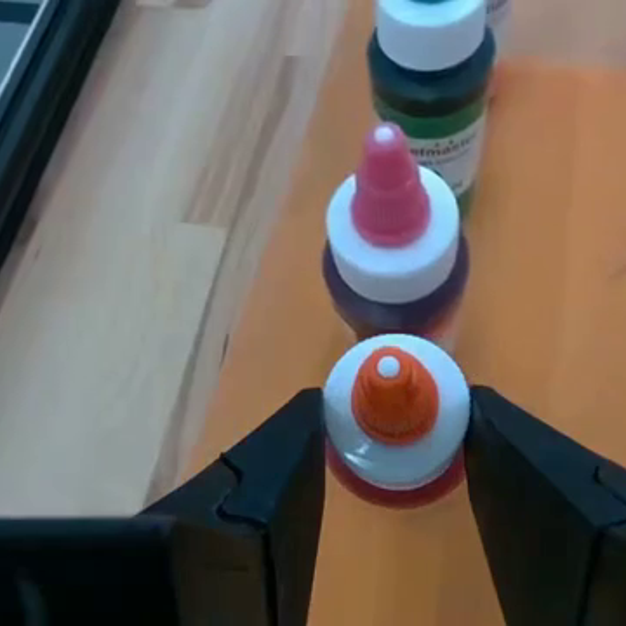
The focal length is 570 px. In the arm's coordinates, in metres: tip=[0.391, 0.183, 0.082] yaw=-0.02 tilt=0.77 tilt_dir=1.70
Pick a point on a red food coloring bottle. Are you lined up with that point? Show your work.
Red food coloring bottle: pixel (386, 404)
Spot straight below the gripper: (400, 416)
Gap right in the image ≈ -0.001 m
Gap up in the image ≈ -0.002 m
Image right, in the arm's axes = (cos(yaw), sin(yaw)) = (cos(-0.02), sin(-0.02)) = (1.000, -0.020)
Image up, in the arm's axes = (-sin(yaw), cos(yaw)) = (0.020, 1.000)
Move = gap right · image right + gap up · image up = -0.001 · (1.000, -0.020) + (-0.002) · (0.020, 1.000) = (-0.001, -0.002) m
Target = tip + move = (0.391, 0.183) + (-0.001, -0.002) = (0.390, 0.181) m
Length of the move = √((-0.001)² + (-0.002)²) = 0.002 m
Lined up (within 0.02 m)? 0.002 < 0.02, so yes
